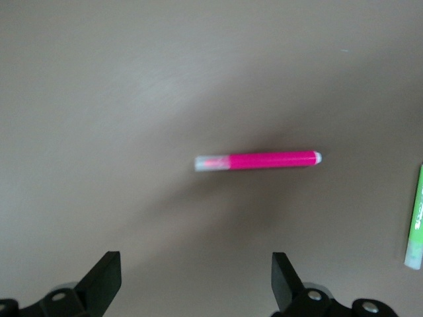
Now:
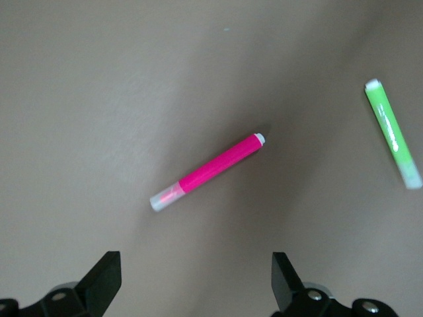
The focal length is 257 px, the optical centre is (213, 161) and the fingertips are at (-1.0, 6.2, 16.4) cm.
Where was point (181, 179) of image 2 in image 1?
[231, 154]
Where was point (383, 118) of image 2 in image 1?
[422, 197]
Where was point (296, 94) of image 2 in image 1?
[366, 137]
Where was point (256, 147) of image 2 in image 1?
[310, 163]
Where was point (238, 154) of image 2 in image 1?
[292, 160]
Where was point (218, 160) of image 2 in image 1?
[270, 156]
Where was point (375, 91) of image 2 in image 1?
out of view
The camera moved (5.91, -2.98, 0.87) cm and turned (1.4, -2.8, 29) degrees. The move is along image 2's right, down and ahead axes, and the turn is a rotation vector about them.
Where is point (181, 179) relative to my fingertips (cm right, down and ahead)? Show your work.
Match in image 1: (231, 154)
Lens distortion: small
Without the rotation = (231, 154) rotated by (-1.4, 2.8, -29) degrees = (239, 149)
Disparity in x = 239 - 181 = 58 px
Pixels from centre = 239 - 213 = 26 px
Depth = (focal length * move right - pixels from centre * move ahead) / disparity = (257 * 5.91 - 26 * 0.87) / 58 = (1518.87 - 22.62) / 58 = 1496.25 / 58 = 25.8 cm
Right of the camera = (x - centre x) * depth / focal length = (181 - 213) * 25.8 / 257 = -3.2 cm
Down from the camera = (y - centre y) * depth / focal length = (179 - 161) * 25.8 / 257 = 1.8 cm
Offset = (right, down, depth) - fingertips = (-3.2, 1.8, 25.8) - (-1.0, 6.2, 16.4) = (-2.2, -4.4, 9.4) cm
Would closing now pinch that exact spot? no
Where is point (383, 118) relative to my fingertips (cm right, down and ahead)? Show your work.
Match in image 1: (422, 197)
Lens distortion: small
Without the rotation = (422, 197) rotated by (-1.4, 2.8, -29) degrees = (435, 91)
Disparity in x = 435 - 383 = 52 px
Pixels from centre = 435 - 213 = 222 px
Depth = (focal length * move right - pixels from centre * move ahead) / disparity = (257 * 5.91 - 222 * 0.87) / 52 = (1518.87 - 193.14) / 52 = 1325.73 / 52 = 25.5 cm
Right of the camera ~ 17.1 cm
Down from the camera ~ -4.3 cm
Offset = (right, down, depth) - fingertips = (17.1, -4.3, 25.5) - (-1.0, 6.2, 16.4) = (18.1, -10.5, 9.1) cm
Would closing now pinch that exact spot? no
